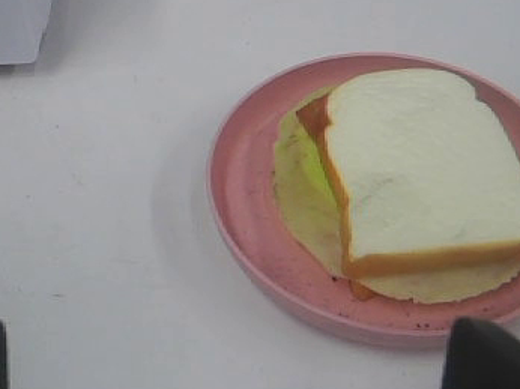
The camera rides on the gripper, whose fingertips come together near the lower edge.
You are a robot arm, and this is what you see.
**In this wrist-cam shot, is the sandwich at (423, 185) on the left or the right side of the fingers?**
Right.

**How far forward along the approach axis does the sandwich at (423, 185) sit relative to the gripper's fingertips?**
~0.270 m.

